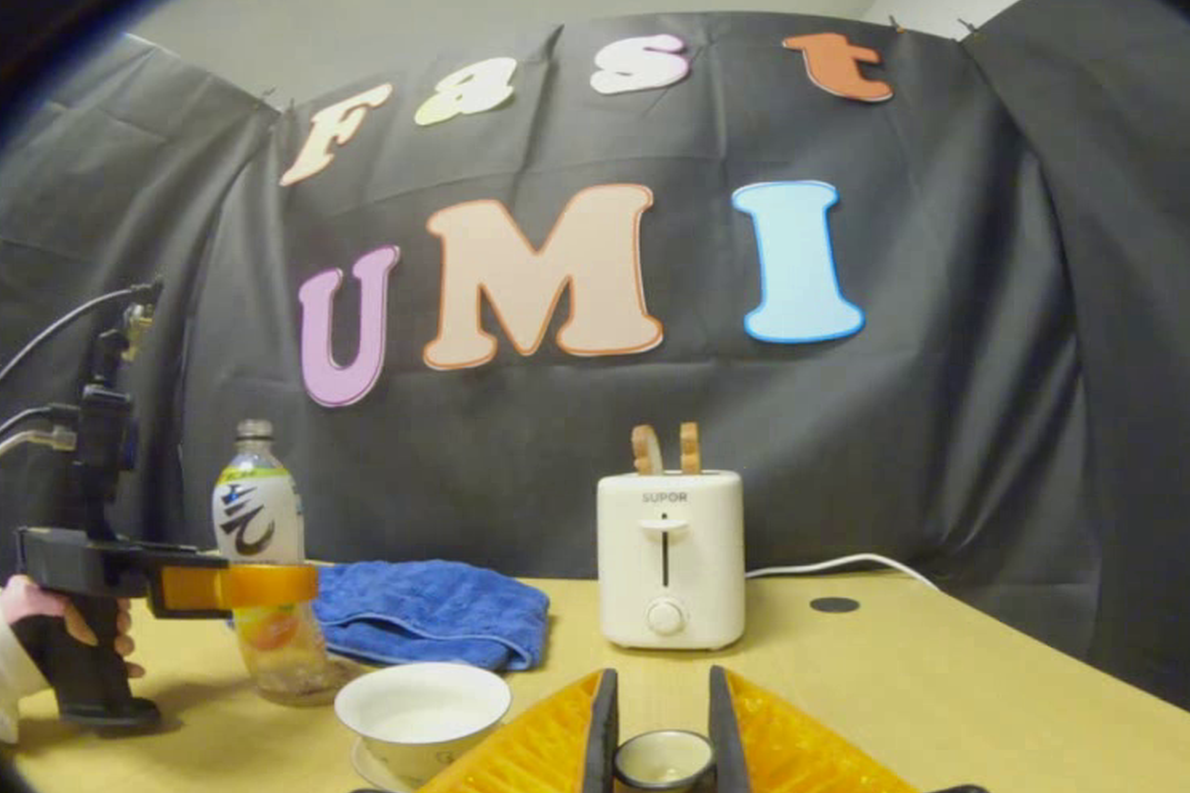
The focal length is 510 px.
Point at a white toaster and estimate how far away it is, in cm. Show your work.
Pixel: (670, 517)
Edge pixels: (599, 562), (743, 559)
Size in pixels = sqrt((743 - 599)^2 + (562 - 559)^2) = 144 px
Real size ≈ 13.4 cm
Depth = focal length * real size / size in pixels = 510 * 13.4 / 144 = 47.5 cm
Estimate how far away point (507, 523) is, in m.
0.806
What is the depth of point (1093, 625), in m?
0.649
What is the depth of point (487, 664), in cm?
37.6
